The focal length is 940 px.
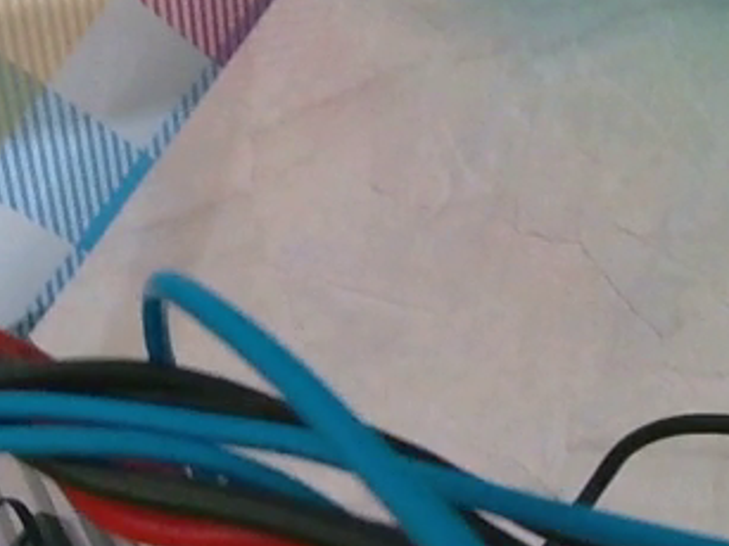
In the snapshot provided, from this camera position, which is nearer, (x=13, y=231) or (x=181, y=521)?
(x=181, y=521)

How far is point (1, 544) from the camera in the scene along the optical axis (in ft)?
1.76

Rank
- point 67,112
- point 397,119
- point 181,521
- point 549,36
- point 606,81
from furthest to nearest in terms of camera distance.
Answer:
point 67,112 → point 397,119 → point 549,36 → point 606,81 → point 181,521

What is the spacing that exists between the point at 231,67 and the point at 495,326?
0.35m

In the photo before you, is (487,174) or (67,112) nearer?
(487,174)

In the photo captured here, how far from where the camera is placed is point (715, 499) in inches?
11.27

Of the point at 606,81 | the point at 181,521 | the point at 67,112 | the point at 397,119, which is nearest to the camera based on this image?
the point at 181,521

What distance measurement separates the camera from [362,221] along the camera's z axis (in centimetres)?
47.0

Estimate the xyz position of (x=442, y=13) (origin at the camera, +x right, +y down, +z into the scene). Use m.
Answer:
(0.044, -0.144, 0.510)

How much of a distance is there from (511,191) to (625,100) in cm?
6.2

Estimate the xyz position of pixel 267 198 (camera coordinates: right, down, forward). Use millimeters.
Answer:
(-55, -43, 538)

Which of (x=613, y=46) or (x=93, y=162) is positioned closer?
(x=613, y=46)

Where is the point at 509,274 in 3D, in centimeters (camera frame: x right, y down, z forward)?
(6.1, 0.0, 38.7)

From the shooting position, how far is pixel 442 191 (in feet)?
1.44

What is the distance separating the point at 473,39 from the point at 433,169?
0.08 meters

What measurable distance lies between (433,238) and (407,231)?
0.060 ft

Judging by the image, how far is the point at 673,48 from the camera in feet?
1.26

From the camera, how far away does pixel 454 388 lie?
1.242 ft

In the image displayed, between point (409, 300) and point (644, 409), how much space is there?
0.13 m

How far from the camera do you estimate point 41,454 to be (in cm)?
7.9

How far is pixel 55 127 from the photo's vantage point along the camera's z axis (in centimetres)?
67.1

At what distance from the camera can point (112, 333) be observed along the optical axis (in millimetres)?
583

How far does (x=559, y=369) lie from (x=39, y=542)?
0.31 m
